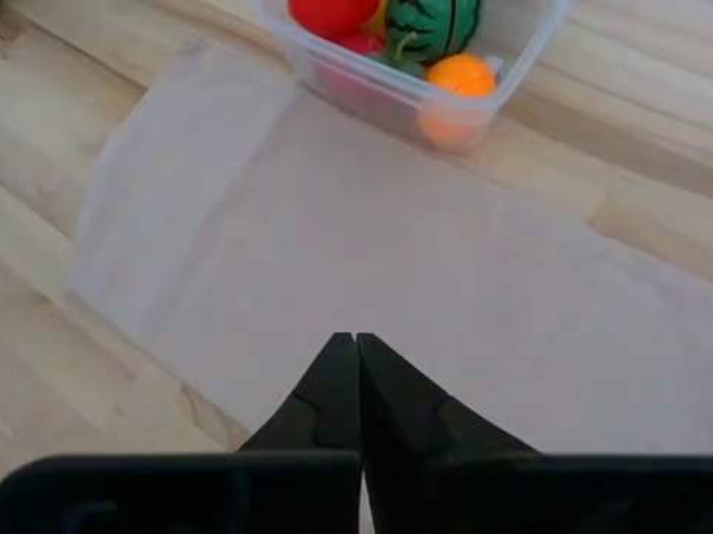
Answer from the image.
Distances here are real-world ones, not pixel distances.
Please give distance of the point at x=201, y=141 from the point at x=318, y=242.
Roughly 0.130m.

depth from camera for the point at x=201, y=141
Roughly 0.372m.

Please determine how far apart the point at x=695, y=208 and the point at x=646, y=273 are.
Roughly 0.055m.

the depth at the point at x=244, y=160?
Roughly 0.363m.

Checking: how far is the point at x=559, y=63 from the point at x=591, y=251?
Roughly 0.143m.

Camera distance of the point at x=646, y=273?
Roughly 0.315m.

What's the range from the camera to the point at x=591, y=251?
Roughly 0.321m.

